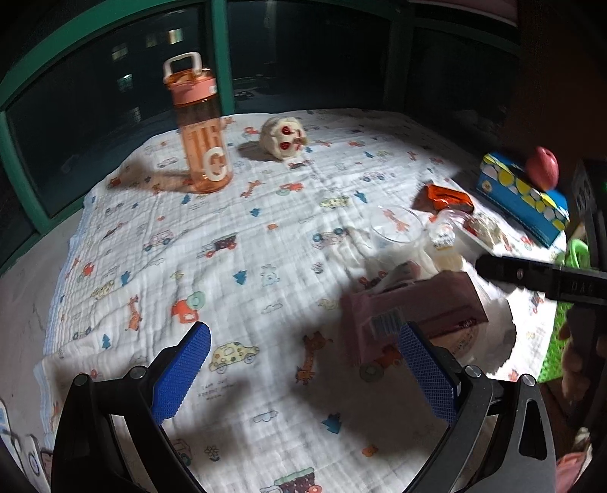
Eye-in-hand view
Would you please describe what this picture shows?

A gripper with blue pads reaches over a white cloth printed with animals and vehicles, with an orange bottle, a pink packet and other small items on it, beside dark green-framed windows.

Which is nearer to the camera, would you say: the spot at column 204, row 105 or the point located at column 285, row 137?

The spot at column 204, row 105 is nearer.

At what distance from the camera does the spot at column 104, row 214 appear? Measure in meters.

Roughly 0.35 m from the viewpoint.

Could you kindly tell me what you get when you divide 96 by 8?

Dividing 96 by 8 gives 12.

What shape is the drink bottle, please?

It is a tall cylinder with a loop handle on top.

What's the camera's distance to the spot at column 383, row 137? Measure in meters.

It's 0.54 m away.

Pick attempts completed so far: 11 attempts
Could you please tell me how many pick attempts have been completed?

11 attempts

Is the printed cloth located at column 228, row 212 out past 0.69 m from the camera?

No

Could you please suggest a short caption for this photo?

Gripper over a cluttered printed cloth

